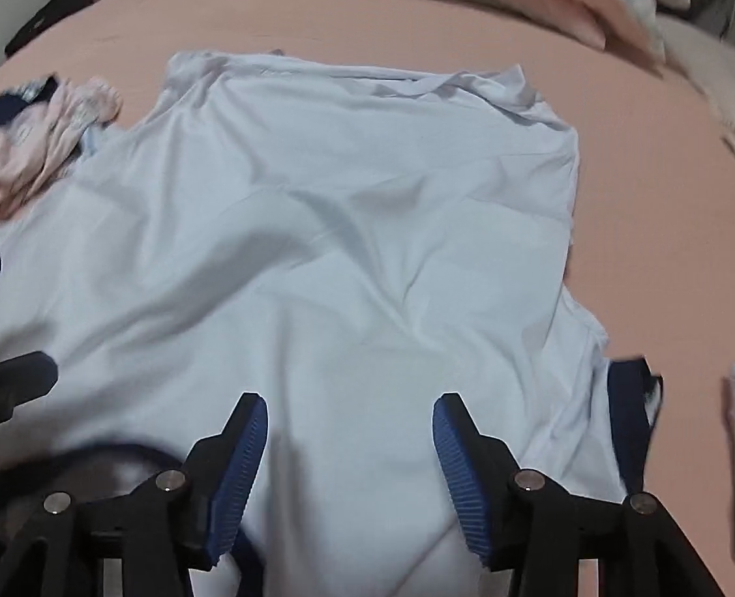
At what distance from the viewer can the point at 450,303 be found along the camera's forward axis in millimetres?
179

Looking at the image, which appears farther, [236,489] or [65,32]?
[65,32]

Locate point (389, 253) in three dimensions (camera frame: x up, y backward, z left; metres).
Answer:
(0.022, -0.199, -0.011)

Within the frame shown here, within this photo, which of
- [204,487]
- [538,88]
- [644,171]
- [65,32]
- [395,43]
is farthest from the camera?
[65,32]

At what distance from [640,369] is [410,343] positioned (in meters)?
0.104

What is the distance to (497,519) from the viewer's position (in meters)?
0.067

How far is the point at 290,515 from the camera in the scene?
0.127 metres

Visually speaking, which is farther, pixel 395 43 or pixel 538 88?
pixel 395 43

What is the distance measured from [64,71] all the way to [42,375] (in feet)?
2.035

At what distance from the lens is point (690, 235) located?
243 mm

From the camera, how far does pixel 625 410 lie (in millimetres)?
131

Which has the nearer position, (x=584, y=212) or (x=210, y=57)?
(x=584, y=212)

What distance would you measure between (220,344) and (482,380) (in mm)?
113

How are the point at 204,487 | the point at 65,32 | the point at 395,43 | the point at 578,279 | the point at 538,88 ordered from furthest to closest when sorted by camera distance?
the point at 65,32, the point at 395,43, the point at 538,88, the point at 578,279, the point at 204,487

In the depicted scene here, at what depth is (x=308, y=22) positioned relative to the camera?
0.440 meters

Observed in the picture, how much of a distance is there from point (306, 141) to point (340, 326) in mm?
161

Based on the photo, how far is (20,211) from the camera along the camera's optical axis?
0.789 feet

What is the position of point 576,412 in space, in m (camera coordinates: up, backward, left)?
(-0.045, -0.137, -0.083)

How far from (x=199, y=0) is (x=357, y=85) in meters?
0.558

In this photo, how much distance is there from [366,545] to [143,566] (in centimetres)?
9.1

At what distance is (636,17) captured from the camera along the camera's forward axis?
1.261ft

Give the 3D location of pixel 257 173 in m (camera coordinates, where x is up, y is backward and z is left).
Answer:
(0.083, -0.248, 0.072)

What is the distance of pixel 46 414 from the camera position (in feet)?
0.441
